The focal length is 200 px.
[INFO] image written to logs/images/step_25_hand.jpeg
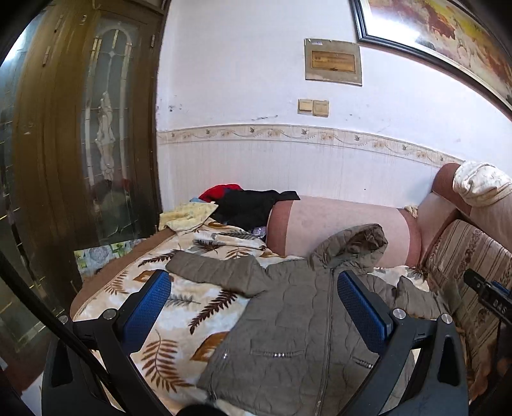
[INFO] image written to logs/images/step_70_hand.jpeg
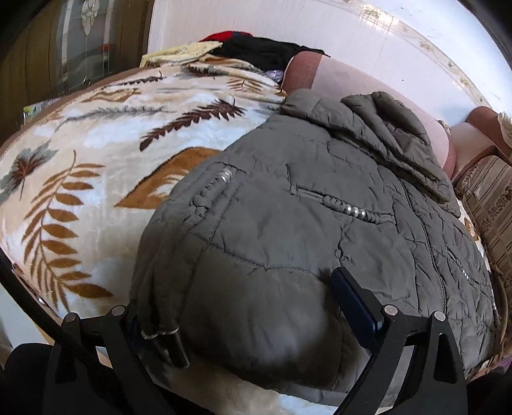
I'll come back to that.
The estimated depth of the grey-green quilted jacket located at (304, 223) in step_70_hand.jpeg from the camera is 139 mm.
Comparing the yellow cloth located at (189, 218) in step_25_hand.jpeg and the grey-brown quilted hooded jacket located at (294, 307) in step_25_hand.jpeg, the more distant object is the yellow cloth.
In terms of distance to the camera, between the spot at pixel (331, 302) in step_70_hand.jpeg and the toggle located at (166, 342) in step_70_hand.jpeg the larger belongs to the spot at pixel (331, 302) in step_70_hand.jpeg.
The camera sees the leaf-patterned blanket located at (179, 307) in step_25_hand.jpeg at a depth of 549 mm.
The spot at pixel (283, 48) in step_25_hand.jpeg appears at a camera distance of 837 mm.
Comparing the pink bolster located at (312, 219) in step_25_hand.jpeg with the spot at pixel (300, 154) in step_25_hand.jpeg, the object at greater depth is the spot at pixel (300, 154) in step_25_hand.jpeg.
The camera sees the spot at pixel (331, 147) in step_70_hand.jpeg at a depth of 255 mm.
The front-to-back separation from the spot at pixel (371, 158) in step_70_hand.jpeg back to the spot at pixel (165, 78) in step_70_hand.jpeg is 158 mm.
